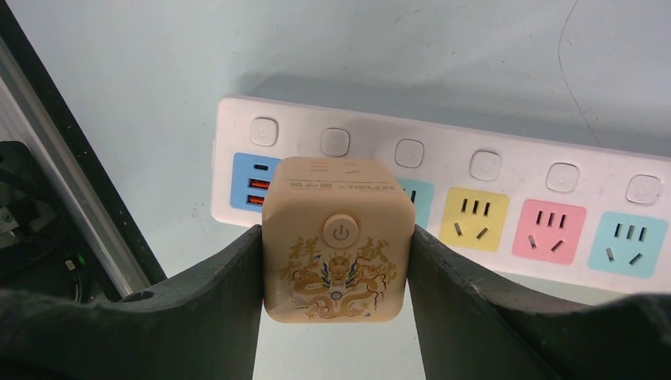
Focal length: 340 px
Question: How far should you strafe to line up with the white power strip located at (551,210)? I need it in meters. Reply in plain English.
Answer: Approximately 0.117 metres right.

Question: Tell me how much farther the gripper must advance to line up with the white power strip located at (551,210). I need it in meters. Reply in plain English.
Answer: Still 0.028 metres.

